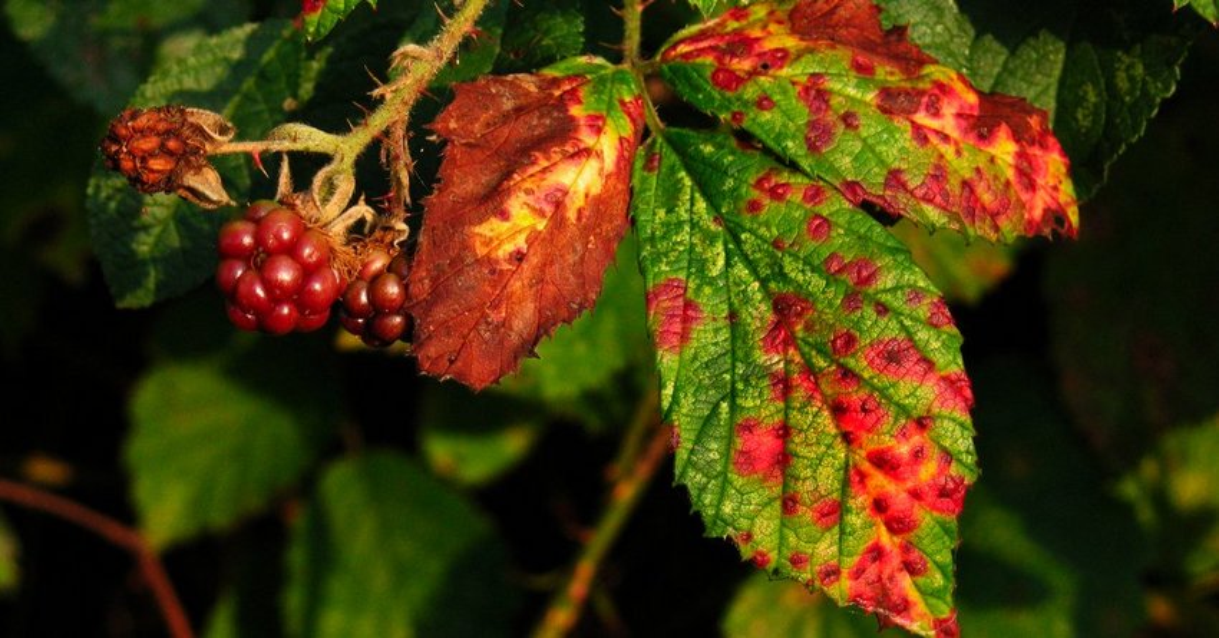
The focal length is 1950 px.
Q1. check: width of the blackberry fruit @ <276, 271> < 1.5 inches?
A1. yes

